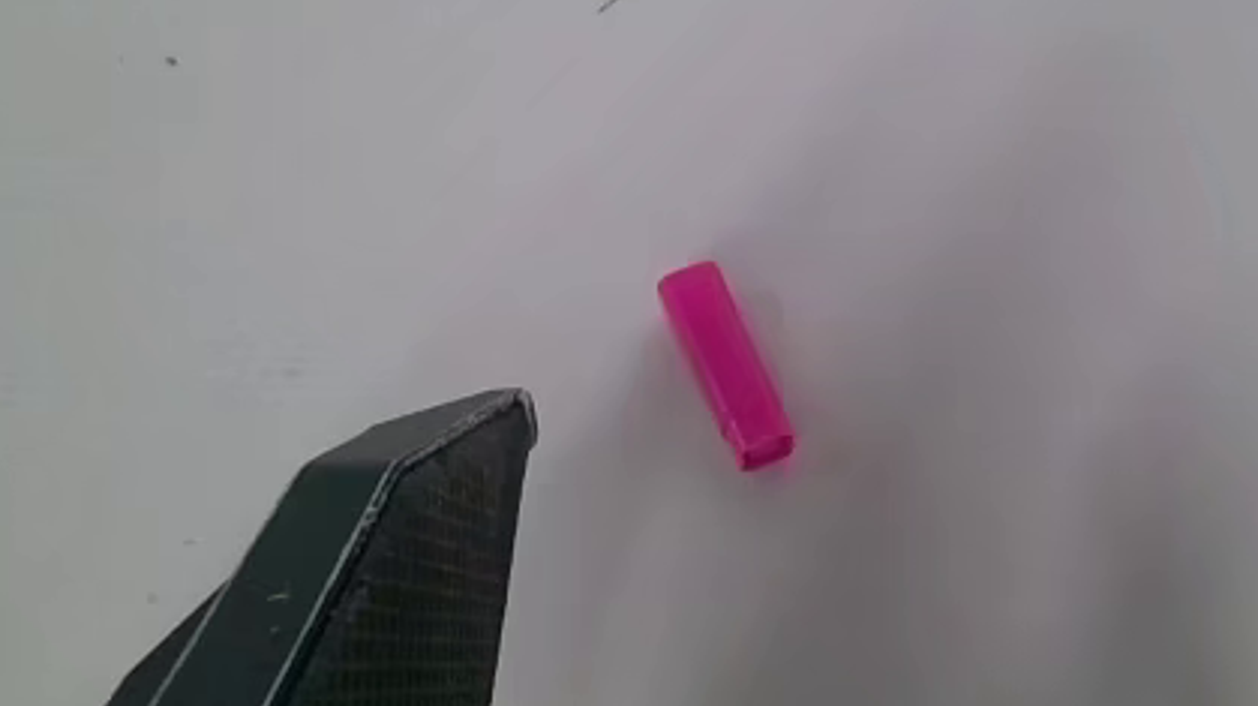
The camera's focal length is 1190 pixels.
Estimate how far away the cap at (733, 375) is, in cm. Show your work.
Real size ≈ 3.0 cm
Edge pixels: (681, 268), (774, 460)
Size in pixels = √((774 - 681)² + (460 - 268)²) = 213 px
Depth = focal length × real size / size in pixels = 1190 × 3.0 / 213 = 16.8 cm
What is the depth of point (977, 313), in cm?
18.1
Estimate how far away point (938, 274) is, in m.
0.185
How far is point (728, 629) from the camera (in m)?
0.152
